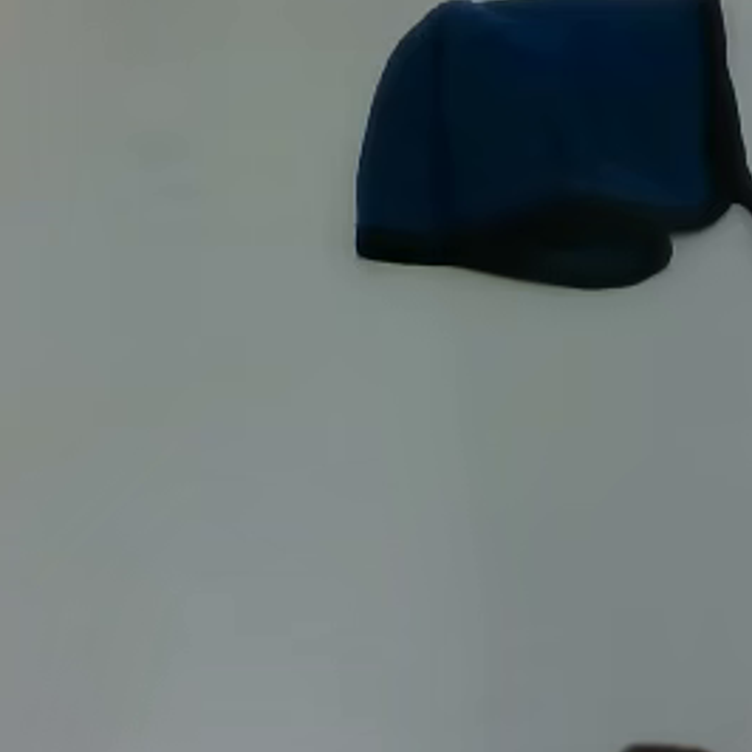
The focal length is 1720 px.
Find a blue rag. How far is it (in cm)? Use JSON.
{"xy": [555, 134], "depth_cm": 60.7}
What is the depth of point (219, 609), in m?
0.523
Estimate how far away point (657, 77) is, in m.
0.623
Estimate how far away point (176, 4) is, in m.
0.657
